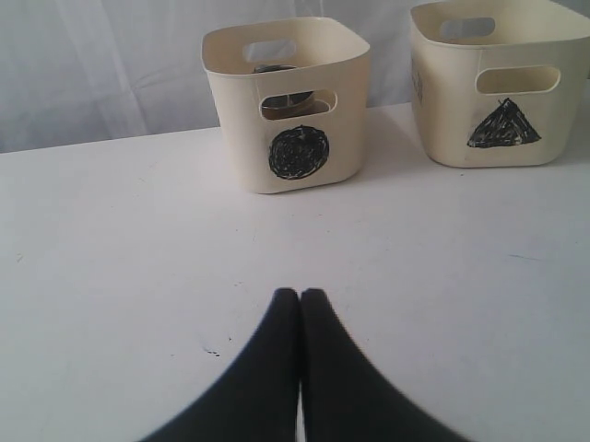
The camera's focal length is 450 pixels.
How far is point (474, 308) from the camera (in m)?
0.35
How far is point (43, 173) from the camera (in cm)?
63.3
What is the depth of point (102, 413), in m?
0.30
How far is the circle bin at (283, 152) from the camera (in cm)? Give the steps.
Real span ≈ 15.8 cm
Edges: (218, 114), (366, 93)
Apparent span = √((366 - 218)² + (114 - 93)²) = 149 px
Depth = focal length · real span / apparent span = 450 · 15.8 / 149 = 47.7 cm
